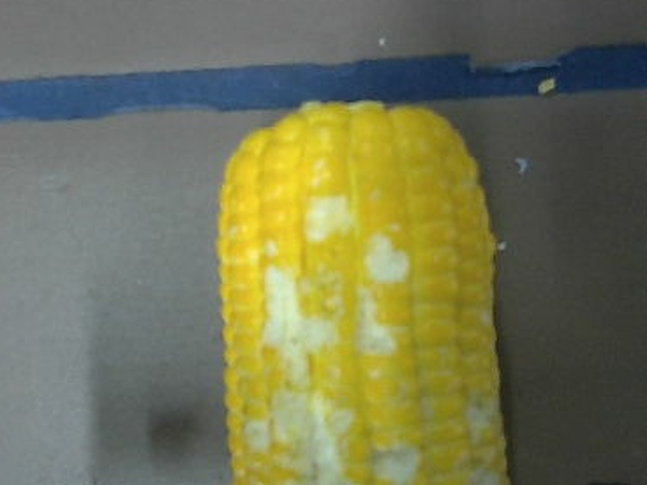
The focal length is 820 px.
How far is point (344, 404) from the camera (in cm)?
13.3
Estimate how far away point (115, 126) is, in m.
0.19
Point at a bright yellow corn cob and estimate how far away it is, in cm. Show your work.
Position in the image: (356, 247)
Endpoints: (227, 381), (496, 364)
Size in pixels = sqrt((496 - 227)**2 + (381 - 364)**2) = 270 px
True size ~ 4.8 cm
Depth = focal length * true size / size in pixels = 820 * 4.8 / 270 = 14.6 cm
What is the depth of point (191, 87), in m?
0.18
